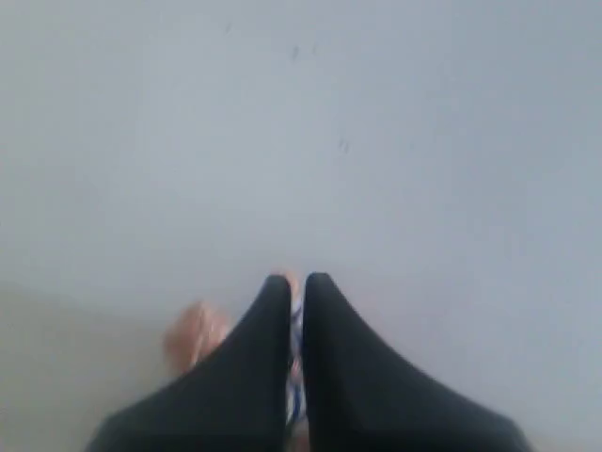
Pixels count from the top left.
Operator: In this picture, how far from the camera is pixel 418,120? Round it. Say it as you would aloud.
Robot: fifty-nine centimetres
Operator: Between pixel 418,120 and pixel 467,157, how far is it? Round it. Say it as you would aloud.
Robot: eight centimetres
Operator: Depth reading at pixel 48,244? Round it. Say it as you would aloud.
Robot: fifty-eight centimetres
Operator: What's the camera depth reading for pixel 467,157? Round it. Say it as you would aloud.
Robot: sixty centimetres
